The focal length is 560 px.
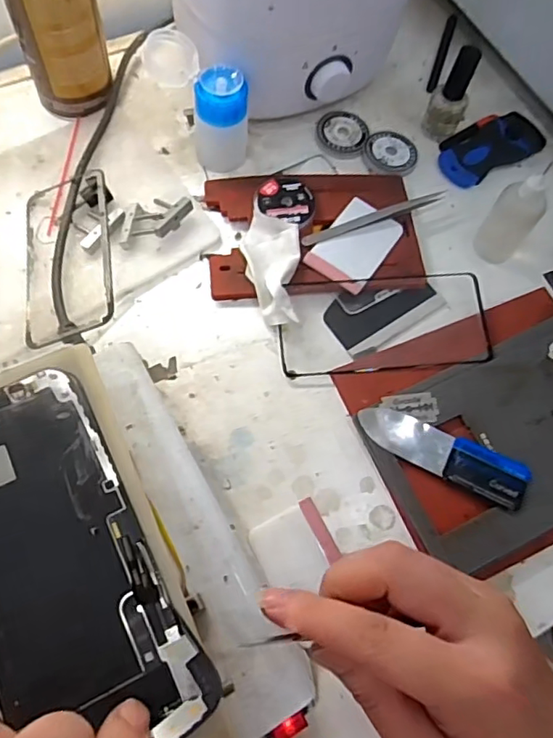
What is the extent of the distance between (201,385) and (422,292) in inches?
7.45

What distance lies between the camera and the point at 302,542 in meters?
0.368

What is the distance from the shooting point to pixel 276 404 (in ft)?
1.326

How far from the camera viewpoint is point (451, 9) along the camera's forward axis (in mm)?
564

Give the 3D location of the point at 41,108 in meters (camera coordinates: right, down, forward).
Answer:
(-0.203, -0.224, 0.484)

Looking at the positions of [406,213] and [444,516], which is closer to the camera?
[444,516]

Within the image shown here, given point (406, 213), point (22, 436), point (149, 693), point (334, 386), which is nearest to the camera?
point (149, 693)

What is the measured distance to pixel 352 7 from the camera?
0.411 meters

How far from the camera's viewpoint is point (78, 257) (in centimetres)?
42.8

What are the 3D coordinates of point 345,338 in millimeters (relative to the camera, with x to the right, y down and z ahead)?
(52, -23, 427)

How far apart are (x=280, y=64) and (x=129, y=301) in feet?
0.705

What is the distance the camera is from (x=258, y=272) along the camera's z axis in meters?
0.429

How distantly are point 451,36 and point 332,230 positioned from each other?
28.2cm

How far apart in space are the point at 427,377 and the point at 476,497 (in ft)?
0.301

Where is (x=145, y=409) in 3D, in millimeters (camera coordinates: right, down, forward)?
(-72, 22, 309)

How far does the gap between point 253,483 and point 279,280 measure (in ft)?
0.477

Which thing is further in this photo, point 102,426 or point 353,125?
point 353,125

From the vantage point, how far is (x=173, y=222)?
0.437 metres

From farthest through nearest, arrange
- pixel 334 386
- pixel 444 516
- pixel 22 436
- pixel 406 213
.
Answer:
pixel 406 213 > pixel 334 386 > pixel 444 516 > pixel 22 436

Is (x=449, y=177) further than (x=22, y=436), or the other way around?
(x=449, y=177)

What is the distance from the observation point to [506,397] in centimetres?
41.2

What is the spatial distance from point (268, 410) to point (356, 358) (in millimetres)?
79

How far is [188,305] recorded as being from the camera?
43.0cm
